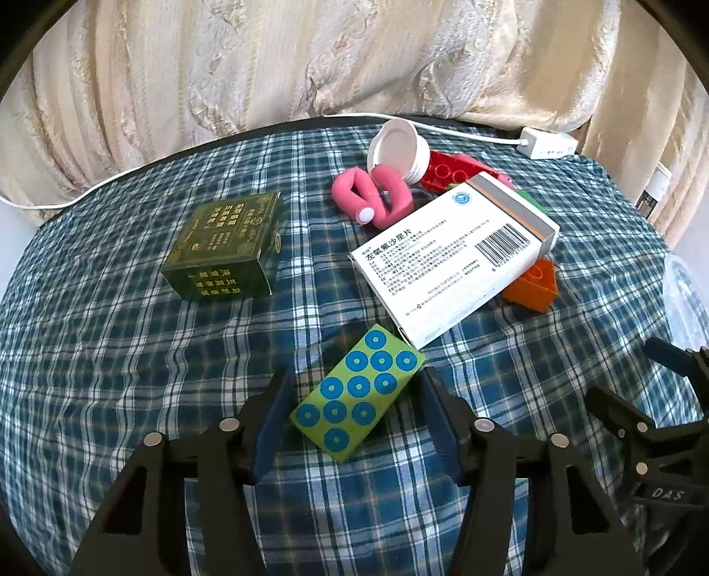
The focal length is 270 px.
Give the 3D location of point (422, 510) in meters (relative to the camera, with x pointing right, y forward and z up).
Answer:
(0.029, 0.089, -0.090)

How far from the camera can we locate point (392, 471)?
0.329ft

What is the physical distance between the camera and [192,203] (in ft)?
0.720

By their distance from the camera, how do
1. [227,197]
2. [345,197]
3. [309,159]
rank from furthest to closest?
[309,159]
[227,197]
[345,197]

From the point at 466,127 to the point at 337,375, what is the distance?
420 millimetres

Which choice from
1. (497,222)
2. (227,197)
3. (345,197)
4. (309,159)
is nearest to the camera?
(497,222)

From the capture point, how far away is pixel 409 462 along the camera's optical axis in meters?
0.103

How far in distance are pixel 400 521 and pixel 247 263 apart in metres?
0.140

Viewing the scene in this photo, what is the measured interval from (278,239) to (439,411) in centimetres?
13.2

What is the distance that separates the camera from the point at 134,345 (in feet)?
0.430

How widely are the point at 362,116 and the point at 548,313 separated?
0.361 m

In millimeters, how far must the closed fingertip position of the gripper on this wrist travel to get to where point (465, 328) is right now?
66

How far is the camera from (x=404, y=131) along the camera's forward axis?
0.187 meters

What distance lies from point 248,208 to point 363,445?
14.7 cm

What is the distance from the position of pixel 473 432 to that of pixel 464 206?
0.382 ft

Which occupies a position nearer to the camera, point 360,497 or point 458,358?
point 360,497

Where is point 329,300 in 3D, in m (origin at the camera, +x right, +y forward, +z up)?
(-0.014, 0.152, 0.000)

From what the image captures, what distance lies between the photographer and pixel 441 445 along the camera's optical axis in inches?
3.20

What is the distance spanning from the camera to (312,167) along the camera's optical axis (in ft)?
0.805

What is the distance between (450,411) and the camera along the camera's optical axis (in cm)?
8.2

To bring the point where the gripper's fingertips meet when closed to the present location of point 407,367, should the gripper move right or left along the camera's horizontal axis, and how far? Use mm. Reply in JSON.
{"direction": "right", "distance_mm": 23}

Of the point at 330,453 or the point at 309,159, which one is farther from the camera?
the point at 309,159

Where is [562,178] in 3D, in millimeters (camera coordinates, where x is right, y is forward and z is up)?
(297, 280, 175)

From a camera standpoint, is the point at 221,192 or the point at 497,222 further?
the point at 221,192

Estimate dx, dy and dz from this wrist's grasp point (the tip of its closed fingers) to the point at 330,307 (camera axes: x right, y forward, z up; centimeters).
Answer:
(-1.3, 1.9, 3.1)

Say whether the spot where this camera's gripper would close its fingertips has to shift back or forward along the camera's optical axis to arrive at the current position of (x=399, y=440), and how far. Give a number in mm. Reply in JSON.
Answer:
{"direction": "back", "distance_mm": 22}

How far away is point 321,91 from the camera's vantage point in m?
0.300
